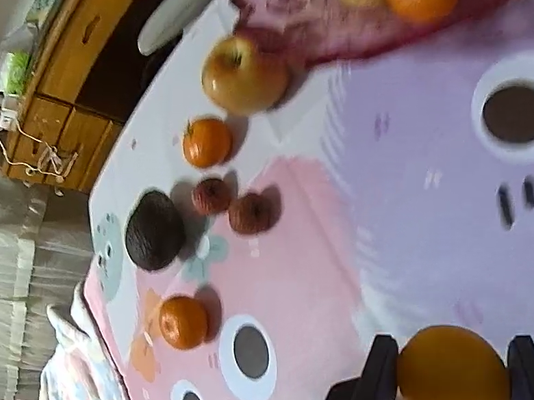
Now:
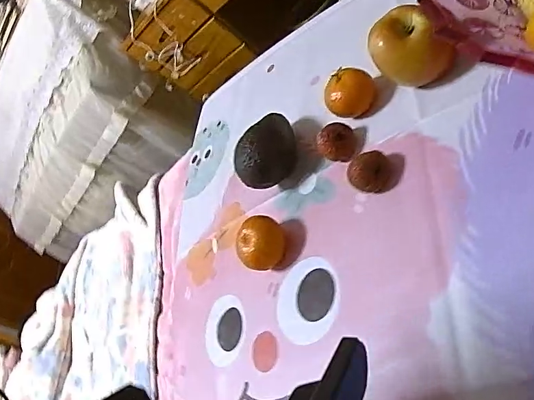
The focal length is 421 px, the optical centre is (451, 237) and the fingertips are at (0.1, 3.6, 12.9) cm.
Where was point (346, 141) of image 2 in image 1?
[219, 193]
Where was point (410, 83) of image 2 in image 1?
[258, 110]
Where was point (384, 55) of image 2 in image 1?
[222, 94]
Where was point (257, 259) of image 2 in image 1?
[185, 340]
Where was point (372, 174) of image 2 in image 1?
[253, 217]
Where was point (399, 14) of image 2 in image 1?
[222, 48]
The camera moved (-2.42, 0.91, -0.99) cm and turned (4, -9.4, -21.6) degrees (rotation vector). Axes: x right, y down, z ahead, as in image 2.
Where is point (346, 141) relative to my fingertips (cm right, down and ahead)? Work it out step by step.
Same point in image 1: (219, 193)
Lens distortion: too large to triangulate
Estimated depth ~ 32.9 cm
Right of the camera ~ -8.6 cm
Down from the camera ~ -7.8 cm
From the fingertips = (right, down, depth) - fingertips = (-8.6, -7.8, 32.9) - (0.1, 3.6, 12.9) = (-8.7, -11.4, 20.0) cm
Between the fingers? no
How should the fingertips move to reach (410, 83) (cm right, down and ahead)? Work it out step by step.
Same point in image 1: (258, 110)
Lens distortion: too large to triangulate
Estimated depth ~ 31.5 cm
Right of the camera ~ -3.2 cm
Down from the camera ~ -12.2 cm
From the fingertips = (right, down, depth) - fingertips = (-3.2, -12.2, 31.5) - (0.1, 3.6, 12.9) = (-3.3, -15.8, 18.6) cm
Between the fingers? no
